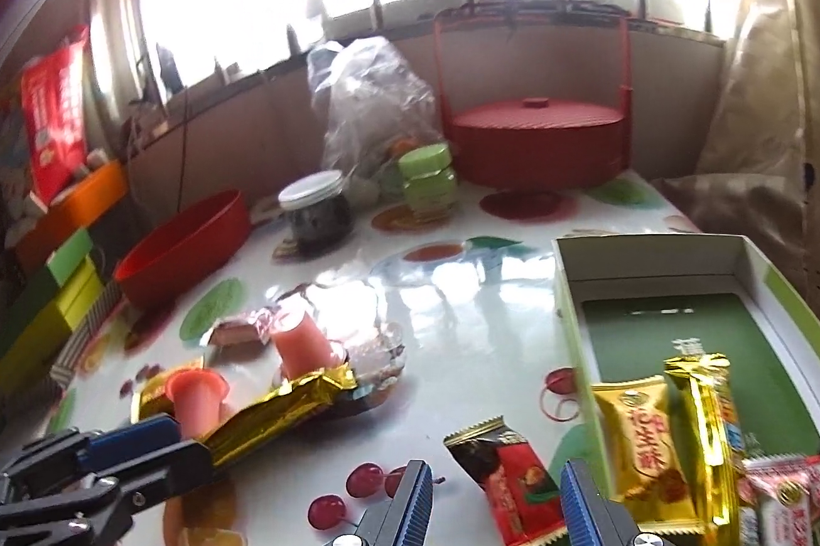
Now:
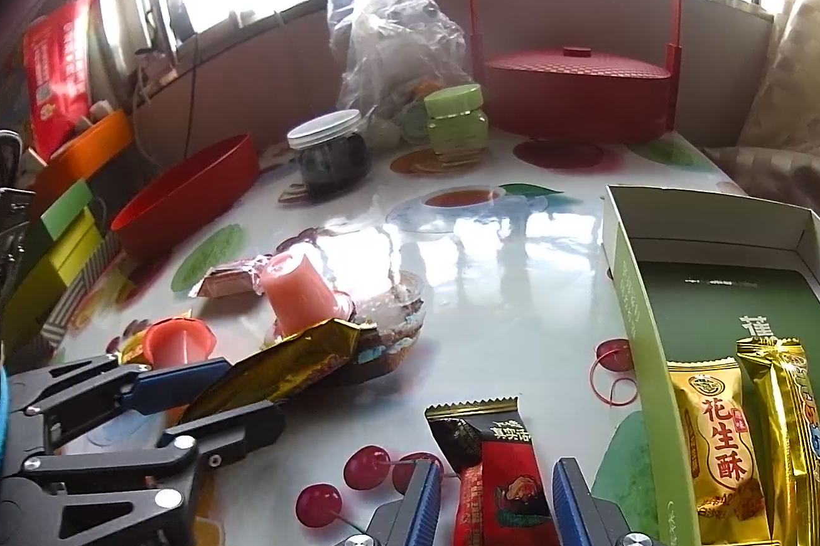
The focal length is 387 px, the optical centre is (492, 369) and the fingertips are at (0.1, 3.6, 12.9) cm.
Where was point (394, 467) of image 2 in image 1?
[386, 478]
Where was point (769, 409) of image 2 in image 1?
[691, 413]
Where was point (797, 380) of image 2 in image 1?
[715, 387]
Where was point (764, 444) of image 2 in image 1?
[690, 441]
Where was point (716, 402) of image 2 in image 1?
[640, 411]
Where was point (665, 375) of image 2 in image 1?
[589, 395]
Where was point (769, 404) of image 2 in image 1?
[691, 409]
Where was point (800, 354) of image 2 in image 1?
[723, 366]
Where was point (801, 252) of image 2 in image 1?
[738, 275]
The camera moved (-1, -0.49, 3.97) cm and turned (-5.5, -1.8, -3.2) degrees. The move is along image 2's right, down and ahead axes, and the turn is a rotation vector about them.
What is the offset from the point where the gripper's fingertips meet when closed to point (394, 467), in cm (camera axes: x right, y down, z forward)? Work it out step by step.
Same point in image 1: (386, 478)
Lens distortion: small
Corrected for the turn = (386, 478) rotated by (5.5, 1.8, 3.2) degrees = (396, 433)
Parallax in y = 433 - 467 = -34 px
Pixels from centre = 433 - 369 = 64 px
Depth = (focal length * move down - pixels from centre * move ahead) / parallax = (387 * (-0.49) - 64 * 3.97) / (-34) = (-189.63 - 254.08) / (-34) = -443.71 / (-34) = 13.1 cm
Right of the camera: about -3.5 cm
Down from the camera: about 3.5 cm
From the fingertips = (right, down, depth) - fingertips = (-3.5, 3.5, 13.1) - (0.1, 3.6, 12.9) = (-3.6, -0.1, 0.2) cm
Would the fingertips close on that exact spot? maybe
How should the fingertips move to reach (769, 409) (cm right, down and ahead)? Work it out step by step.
Same point in image 1: (691, 413)
Lens distortion: too large to triangulate
Depth: about 11.9 cm
Right of the camera: about 10.5 cm
Down from the camera: about 1.5 cm
From the fingertips = (right, down, depth) - fingertips = (10.5, 1.5, 11.9) - (0.1, 3.6, 12.9) = (10.4, -2.1, -1.0) cm
Would the fingertips close on that exact spot? no
